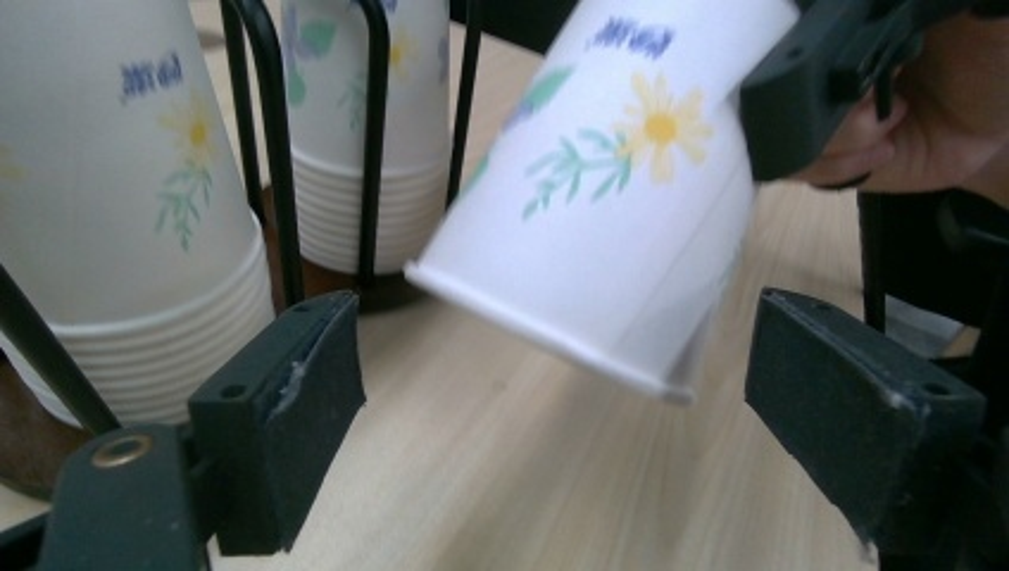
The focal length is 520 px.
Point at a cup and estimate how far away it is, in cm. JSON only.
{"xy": [584, 248], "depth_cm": 9.0}
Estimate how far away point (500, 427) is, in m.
0.199
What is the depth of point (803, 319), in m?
0.080
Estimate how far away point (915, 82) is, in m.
0.175
